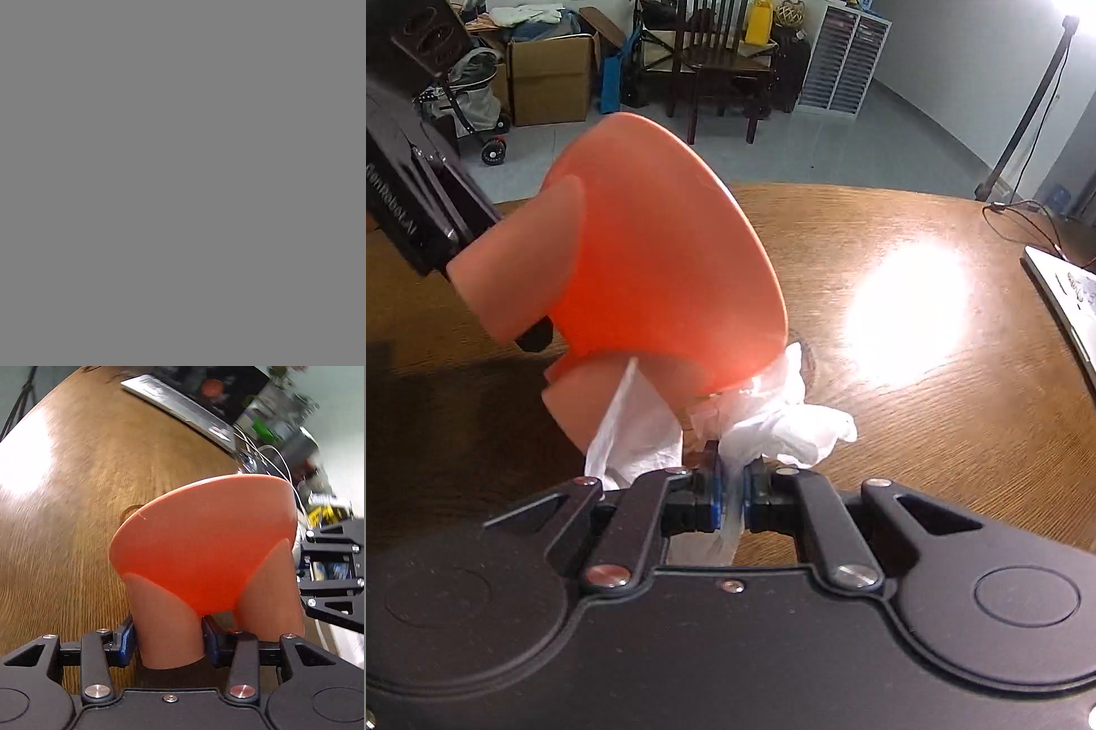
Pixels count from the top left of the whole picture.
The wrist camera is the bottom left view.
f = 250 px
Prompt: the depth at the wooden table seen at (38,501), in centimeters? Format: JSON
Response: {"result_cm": 22.1}

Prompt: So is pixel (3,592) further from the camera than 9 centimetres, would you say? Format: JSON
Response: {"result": true}

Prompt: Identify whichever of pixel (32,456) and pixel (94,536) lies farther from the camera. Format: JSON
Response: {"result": "pixel (32,456)"}

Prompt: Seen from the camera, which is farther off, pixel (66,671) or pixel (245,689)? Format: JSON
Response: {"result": "pixel (66,671)"}

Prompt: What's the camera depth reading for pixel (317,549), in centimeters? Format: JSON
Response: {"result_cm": 18.9}

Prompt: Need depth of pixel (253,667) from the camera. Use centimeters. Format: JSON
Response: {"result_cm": 7.3}

